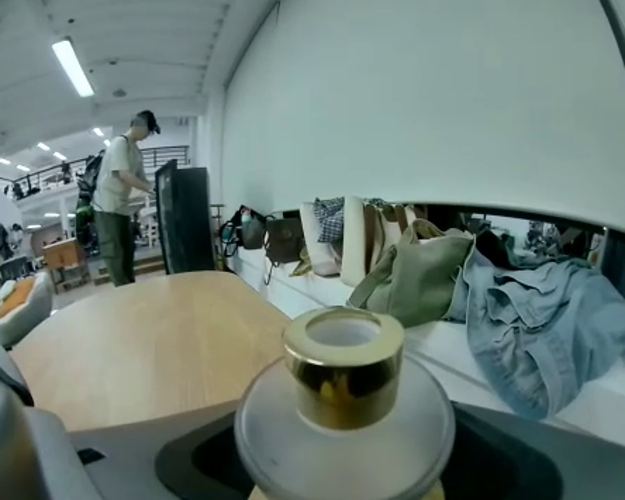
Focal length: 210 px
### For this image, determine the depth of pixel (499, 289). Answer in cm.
I'd estimate 30.2 cm.

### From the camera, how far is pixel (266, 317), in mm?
289 mm or so.

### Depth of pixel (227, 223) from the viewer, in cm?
194.8 cm or so.

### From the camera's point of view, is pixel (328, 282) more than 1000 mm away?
Nope.

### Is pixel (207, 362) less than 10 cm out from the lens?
Nope.

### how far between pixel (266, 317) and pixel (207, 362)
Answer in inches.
~4.3 in

